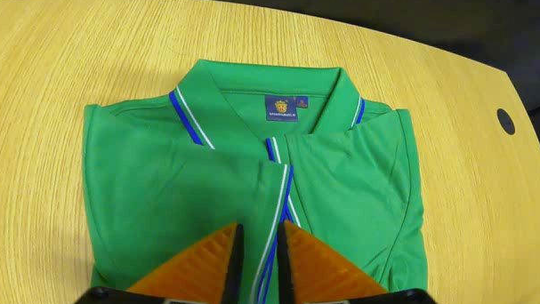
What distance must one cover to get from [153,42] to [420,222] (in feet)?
0.961

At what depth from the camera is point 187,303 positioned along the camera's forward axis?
0.075 m

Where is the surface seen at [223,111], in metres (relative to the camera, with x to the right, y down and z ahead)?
(-0.034, -0.033, 0.204)

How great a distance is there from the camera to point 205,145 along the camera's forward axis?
19.1 cm

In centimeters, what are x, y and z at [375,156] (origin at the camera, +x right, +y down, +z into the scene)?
(8.6, 0.6, 22.2)

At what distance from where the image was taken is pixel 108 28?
0.696 feet

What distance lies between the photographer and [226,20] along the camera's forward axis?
0.252 metres

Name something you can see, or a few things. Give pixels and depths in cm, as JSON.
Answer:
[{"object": "shirt", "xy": [165, 188], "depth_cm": 17.3}, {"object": "folded sleeve", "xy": [361, 188], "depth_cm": 20.6}, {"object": "collar", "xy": [268, 79], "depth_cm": 22.7}]

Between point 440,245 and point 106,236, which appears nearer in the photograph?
point 106,236

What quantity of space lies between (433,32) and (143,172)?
39.2 centimetres

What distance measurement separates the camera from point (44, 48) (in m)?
0.185

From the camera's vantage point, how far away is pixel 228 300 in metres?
0.087

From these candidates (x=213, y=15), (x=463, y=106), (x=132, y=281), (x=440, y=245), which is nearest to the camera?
(x=132, y=281)

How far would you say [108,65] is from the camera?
0.654 ft

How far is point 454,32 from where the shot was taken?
1.013 feet

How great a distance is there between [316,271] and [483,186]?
275 millimetres

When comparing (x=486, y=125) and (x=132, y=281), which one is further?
(x=486, y=125)

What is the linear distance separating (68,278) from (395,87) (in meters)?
0.350
